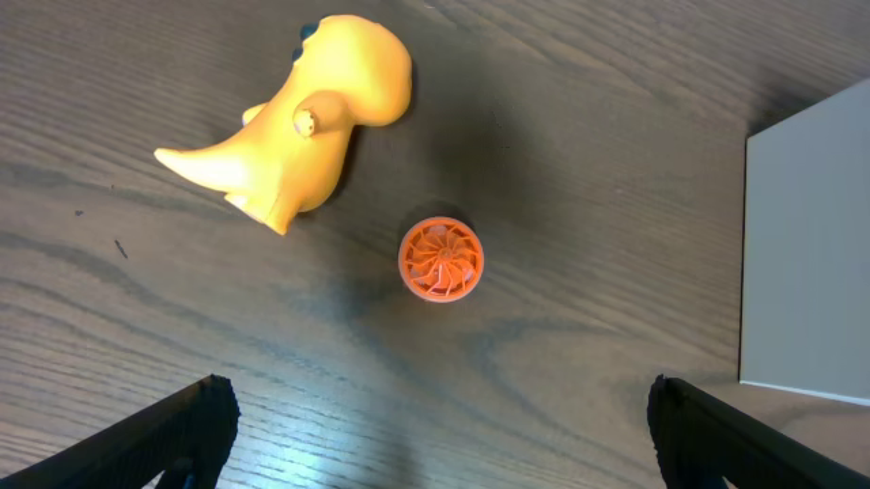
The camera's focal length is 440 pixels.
**In 'from the camera, the orange disc at (x=442, y=250) is on the ___ of the orange toy at (x=273, y=165)', which option is incorrect, left or right?**
left

**If the orange toy at (x=273, y=165) slid straight toward the gripper, which way would it move across this image, left or right?**
right

